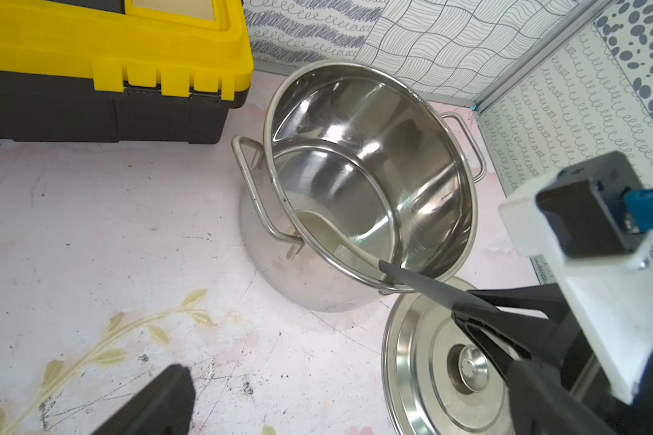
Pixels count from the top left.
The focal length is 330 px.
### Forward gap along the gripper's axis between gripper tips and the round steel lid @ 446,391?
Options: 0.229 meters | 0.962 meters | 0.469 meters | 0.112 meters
0.229 meters

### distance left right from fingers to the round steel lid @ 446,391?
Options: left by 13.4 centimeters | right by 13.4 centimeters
right by 13.4 centimeters

